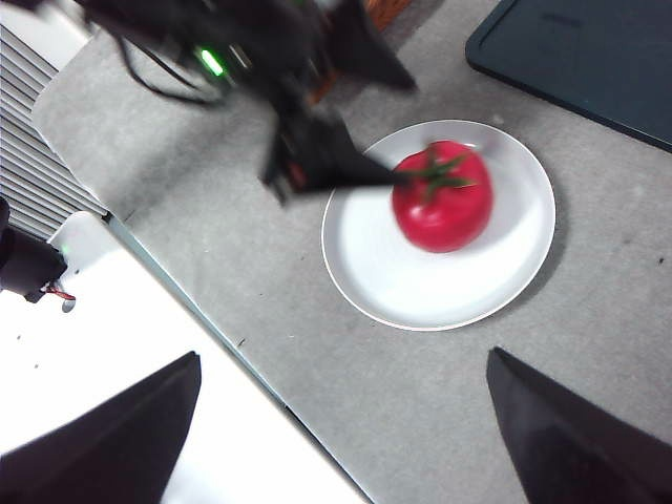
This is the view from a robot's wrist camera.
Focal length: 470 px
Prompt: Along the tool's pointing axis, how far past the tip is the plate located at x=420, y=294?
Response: 23.2 centimeters

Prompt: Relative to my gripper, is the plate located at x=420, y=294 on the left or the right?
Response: Right

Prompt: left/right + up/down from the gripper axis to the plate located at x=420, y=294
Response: Right: 6.0 centimeters / down: 9.6 centimeters

